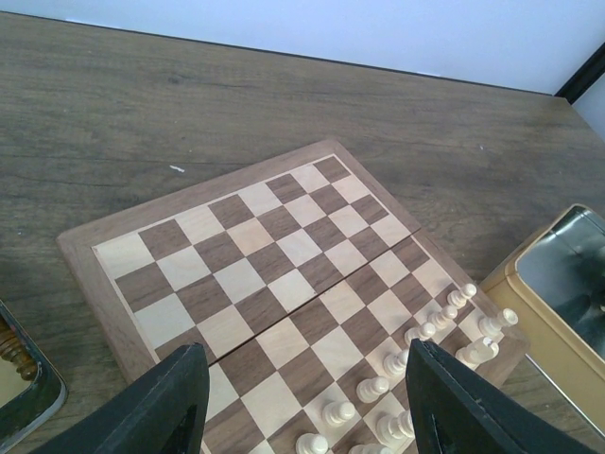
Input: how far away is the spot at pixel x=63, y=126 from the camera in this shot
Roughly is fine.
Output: 36cm
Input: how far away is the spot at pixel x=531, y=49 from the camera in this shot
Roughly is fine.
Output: 67cm
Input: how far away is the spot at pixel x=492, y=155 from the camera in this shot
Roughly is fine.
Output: 54cm
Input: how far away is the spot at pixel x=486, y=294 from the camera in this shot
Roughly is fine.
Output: 36cm
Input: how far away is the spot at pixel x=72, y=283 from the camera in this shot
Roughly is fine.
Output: 28cm
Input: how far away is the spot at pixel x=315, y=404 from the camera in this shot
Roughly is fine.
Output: 25cm
